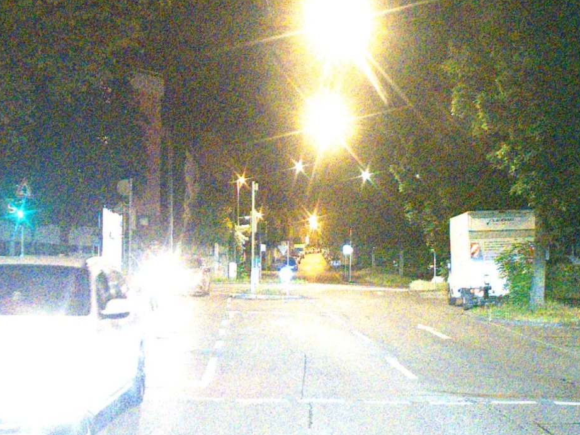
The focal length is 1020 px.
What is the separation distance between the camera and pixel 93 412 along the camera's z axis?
8354 millimetres

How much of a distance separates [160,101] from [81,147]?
84.3 feet

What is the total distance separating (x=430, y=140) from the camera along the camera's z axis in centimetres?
4322

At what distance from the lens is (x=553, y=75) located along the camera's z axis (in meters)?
25.1

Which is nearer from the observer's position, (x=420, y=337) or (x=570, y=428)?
(x=570, y=428)

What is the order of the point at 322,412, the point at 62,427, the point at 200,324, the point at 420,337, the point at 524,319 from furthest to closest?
the point at 524,319 → the point at 200,324 → the point at 420,337 → the point at 322,412 → the point at 62,427

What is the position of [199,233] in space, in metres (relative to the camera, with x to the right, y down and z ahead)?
(-6.39, 1.06, 72.37)

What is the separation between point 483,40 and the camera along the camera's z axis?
27985mm

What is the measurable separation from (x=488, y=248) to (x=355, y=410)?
2165 centimetres

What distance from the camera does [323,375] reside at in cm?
1370

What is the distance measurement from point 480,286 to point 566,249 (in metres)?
30.6

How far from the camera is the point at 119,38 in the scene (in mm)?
22802

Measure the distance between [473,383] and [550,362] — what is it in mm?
3541

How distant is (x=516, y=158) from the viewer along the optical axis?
26.8 metres

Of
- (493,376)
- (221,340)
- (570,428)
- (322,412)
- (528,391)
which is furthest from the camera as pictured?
(221,340)

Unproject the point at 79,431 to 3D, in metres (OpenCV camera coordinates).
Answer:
(-1.74, 1.69, 8.43)

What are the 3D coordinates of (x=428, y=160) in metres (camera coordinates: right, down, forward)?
(5.94, -2.33, 43.39)

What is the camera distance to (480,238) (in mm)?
31379

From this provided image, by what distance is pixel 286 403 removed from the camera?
11.0 m

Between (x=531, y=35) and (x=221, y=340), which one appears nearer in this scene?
(x=221, y=340)

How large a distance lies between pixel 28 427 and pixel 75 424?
0.35 m

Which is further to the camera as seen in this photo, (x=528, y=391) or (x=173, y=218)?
(x=173, y=218)

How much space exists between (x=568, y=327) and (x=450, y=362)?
29.6ft
